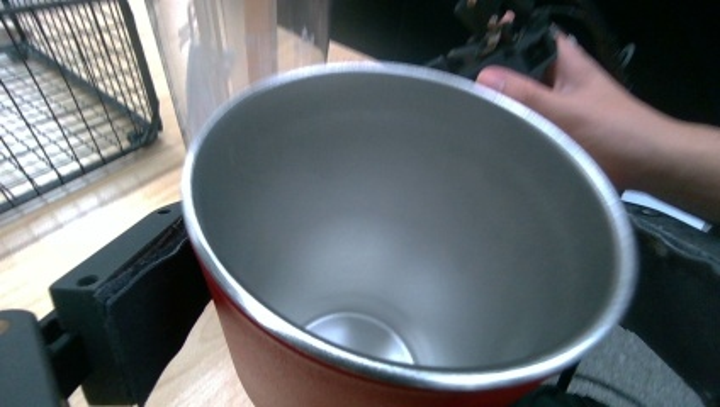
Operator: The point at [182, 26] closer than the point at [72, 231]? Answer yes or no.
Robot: yes
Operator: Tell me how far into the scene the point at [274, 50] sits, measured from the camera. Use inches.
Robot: 5.8
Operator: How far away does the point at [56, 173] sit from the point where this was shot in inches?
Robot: 9.1
